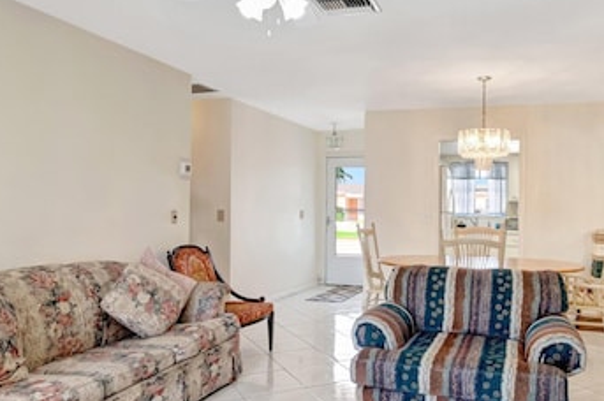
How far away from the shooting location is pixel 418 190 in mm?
6153

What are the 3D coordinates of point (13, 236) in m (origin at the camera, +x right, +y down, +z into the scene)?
(-1.69, 0.21, 3.23)

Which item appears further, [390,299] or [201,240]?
[201,240]

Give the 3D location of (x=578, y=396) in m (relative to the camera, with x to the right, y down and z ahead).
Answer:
(1.87, 1.33, 3.29)

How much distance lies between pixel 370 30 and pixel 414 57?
716 mm

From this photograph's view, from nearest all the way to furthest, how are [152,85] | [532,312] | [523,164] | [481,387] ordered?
[481,387] < [532,312] < [152,85] < [523,164]

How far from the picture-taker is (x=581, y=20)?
9.87ft

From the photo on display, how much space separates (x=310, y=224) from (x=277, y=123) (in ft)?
5.83

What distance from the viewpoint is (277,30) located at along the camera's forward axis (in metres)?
3.48

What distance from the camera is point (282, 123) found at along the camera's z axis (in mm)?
6968

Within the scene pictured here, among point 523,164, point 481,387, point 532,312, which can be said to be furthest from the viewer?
point 523,164

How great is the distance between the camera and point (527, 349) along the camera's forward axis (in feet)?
8.81

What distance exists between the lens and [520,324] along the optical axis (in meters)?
2.95

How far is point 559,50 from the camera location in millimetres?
3639

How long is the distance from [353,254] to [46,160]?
518 centimetres

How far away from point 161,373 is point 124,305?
552mm

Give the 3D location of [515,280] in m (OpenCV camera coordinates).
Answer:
(1.33, 0.50, 3.06)

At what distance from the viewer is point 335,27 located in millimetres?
3345

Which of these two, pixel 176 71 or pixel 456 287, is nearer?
pixel 456 287

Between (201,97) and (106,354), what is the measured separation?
3.45m

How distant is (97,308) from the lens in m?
3.35

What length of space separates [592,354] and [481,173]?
96.6 inches
